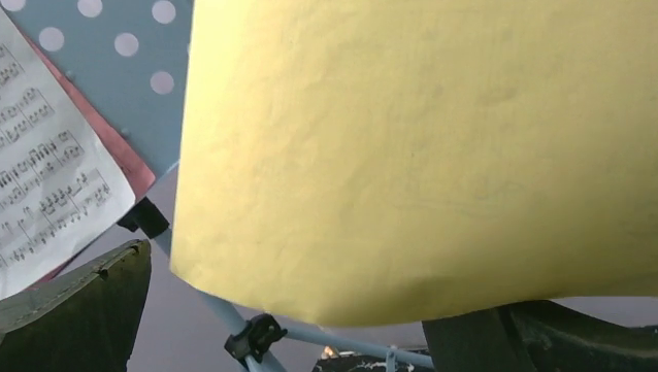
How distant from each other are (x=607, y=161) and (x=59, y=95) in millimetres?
391

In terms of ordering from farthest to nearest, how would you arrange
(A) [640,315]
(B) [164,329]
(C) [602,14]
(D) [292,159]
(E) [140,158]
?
1. (B) [164,329]
2. (A) [640,315]
3. (E) [140,158]
4. (D) [292,159]
5. (C) [602,14]

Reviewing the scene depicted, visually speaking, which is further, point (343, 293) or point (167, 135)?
point (167, 135)

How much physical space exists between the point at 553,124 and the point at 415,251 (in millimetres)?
32

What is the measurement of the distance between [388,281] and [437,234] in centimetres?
1.4

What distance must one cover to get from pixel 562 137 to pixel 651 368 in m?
0.037

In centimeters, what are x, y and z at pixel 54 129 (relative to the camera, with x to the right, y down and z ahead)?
(-22.8, -4.7, 34.9)

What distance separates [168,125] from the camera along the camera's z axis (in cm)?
38.0

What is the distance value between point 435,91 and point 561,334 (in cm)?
4.7

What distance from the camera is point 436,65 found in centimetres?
8.5

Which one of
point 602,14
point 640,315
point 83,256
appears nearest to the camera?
point 602,14

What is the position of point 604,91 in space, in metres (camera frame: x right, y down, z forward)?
(0.044, -0.015, 0.076)

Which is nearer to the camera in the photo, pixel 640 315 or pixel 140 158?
pixel 140 158

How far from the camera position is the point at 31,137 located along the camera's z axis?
13.60 inches

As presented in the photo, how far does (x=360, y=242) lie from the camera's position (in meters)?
0.091

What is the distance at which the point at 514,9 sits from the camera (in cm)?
8.0

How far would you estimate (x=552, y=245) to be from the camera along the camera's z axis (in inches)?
3.20

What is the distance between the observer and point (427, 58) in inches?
3.36

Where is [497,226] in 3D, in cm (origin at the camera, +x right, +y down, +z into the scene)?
(3.0, 0.7, 8.2)

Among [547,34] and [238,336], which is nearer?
[547,34]

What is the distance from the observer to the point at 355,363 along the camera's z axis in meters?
0.781

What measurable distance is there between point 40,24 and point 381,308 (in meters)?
0.393

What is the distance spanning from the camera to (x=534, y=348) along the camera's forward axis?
0.263 ft
